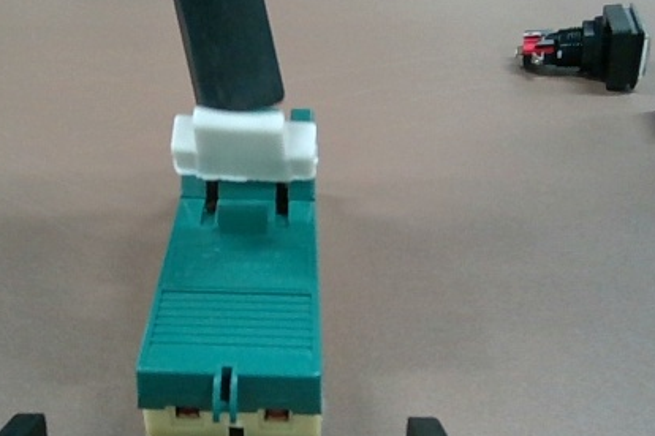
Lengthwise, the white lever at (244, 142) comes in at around 0.043 metres.
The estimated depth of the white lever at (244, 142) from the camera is 0.171 metres.
